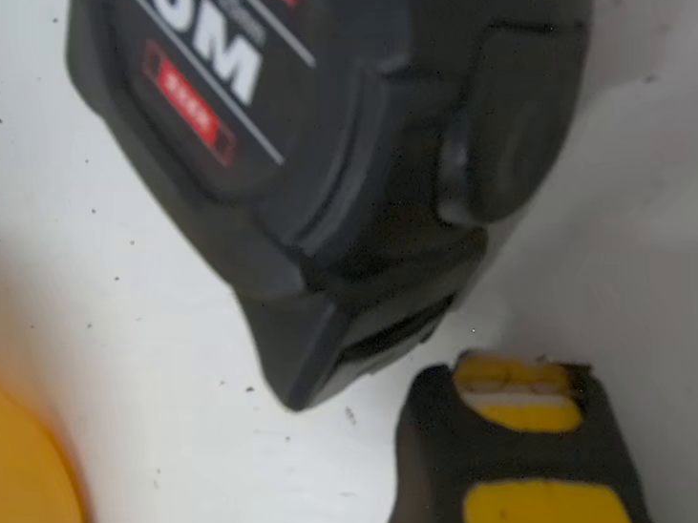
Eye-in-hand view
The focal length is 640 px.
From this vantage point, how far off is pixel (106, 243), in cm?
17 cm

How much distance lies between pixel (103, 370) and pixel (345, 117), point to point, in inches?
6 in

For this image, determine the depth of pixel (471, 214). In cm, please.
7 cm

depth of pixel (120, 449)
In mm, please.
188 mm

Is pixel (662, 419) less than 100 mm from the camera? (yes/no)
Yes

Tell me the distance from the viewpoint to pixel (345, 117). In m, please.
0.06 m

